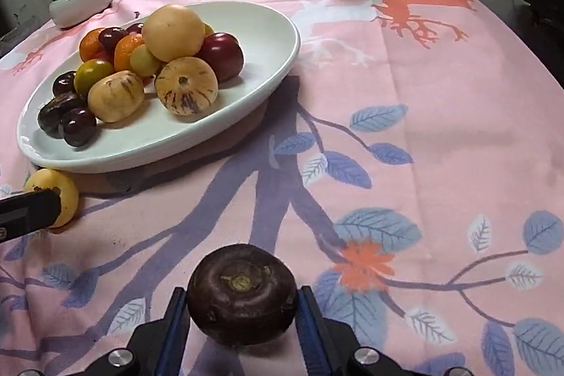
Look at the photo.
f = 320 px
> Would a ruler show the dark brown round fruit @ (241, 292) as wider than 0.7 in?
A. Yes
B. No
A.
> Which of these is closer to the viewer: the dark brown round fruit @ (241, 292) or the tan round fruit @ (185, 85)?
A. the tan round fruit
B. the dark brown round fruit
B.
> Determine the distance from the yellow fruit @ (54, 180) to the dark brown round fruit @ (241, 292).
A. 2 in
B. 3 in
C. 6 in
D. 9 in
C.
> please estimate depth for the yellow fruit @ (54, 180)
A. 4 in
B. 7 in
B.
